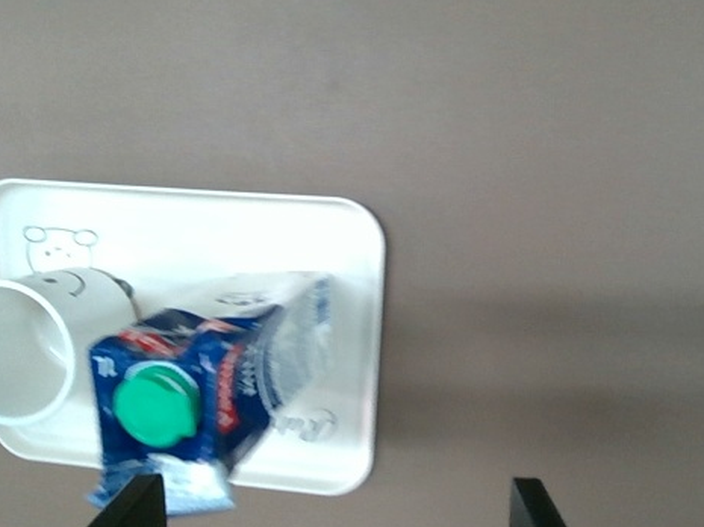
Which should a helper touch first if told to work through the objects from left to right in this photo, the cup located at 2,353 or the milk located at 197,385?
The cup

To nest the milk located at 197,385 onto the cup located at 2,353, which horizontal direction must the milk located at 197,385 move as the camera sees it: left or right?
Left

